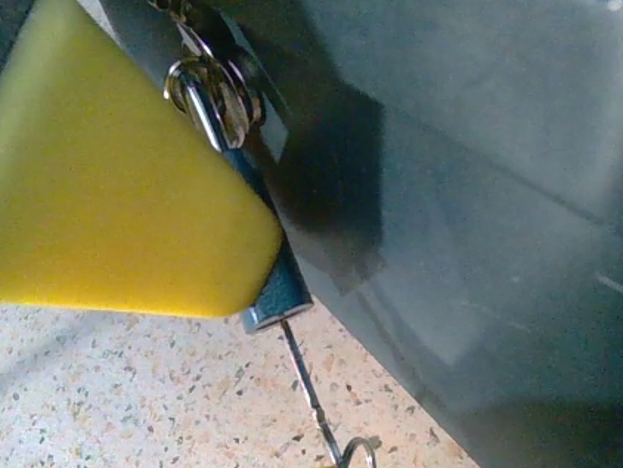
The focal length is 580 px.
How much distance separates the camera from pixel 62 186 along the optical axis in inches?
2.55

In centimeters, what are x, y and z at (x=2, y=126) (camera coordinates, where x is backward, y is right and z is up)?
(-6.1, -3.1, 1.1)

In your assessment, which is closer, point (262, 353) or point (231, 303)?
point (231, 303)

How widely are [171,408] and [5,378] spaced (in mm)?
96

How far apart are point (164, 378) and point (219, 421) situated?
30 millimetres

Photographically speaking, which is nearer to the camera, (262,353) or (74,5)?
(74,5)

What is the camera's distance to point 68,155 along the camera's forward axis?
64 millimetres

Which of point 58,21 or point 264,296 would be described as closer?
point 58,21

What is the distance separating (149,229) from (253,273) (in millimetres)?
17

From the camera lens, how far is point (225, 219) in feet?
0.251

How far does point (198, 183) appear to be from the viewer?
7.3 centimetres

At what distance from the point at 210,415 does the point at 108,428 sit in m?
0.043

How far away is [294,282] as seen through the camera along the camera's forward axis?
8.6cm

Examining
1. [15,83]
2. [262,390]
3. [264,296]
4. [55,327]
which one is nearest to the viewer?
[15,83]

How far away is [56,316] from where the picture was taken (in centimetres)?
23.9

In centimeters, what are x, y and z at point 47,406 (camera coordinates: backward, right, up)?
(-21.3, -9.7, -6.4)

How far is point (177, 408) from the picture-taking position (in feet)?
0.591

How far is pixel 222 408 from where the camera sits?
0.562ft

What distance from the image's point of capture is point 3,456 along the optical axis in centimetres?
21.1

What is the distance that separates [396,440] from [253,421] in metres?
0.045

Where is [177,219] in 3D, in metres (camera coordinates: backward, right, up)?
(-0.073, -0.016, 0.002)

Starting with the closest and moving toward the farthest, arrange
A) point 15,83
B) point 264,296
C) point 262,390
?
point 15,83
point 264,296
point 262,390
